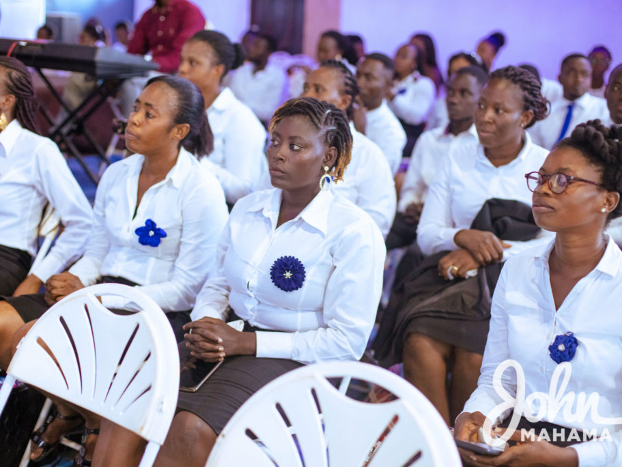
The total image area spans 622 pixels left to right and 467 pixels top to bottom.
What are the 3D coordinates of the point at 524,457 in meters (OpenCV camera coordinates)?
(0.49, 0.52, 1.46)

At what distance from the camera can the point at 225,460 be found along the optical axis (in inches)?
48.5

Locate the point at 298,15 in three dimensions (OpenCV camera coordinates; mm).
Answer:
(-169, -2975, 8577)

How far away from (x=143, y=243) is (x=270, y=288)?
69cm

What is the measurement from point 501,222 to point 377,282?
0.94m

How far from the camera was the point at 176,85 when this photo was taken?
252 centimetres

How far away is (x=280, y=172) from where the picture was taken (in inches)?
76.3

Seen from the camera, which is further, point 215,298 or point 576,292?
point 215,298

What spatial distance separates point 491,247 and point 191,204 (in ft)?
3.81

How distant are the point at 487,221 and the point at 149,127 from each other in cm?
141

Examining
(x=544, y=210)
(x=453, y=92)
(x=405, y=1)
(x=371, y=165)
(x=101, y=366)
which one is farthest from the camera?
(x=405, y=1)

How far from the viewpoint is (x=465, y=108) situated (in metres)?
3.82

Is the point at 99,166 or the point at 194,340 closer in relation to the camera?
the point at 194,340

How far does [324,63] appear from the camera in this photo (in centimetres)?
344

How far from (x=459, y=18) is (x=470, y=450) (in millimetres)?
7080

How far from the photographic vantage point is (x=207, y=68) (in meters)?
3.62

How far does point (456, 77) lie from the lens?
12.6ft

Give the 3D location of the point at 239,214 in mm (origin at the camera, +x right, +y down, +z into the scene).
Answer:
(-236, -63, 2063)

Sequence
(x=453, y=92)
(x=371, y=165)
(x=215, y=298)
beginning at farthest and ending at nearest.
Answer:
(x=453, y=92)
(x=371, y=165)
(x=215, y=298)

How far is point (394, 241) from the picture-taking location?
3539mm

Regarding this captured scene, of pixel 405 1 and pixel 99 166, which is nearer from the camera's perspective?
pixel 99 166

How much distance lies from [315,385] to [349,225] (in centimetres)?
75

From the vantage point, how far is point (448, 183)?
111 inches
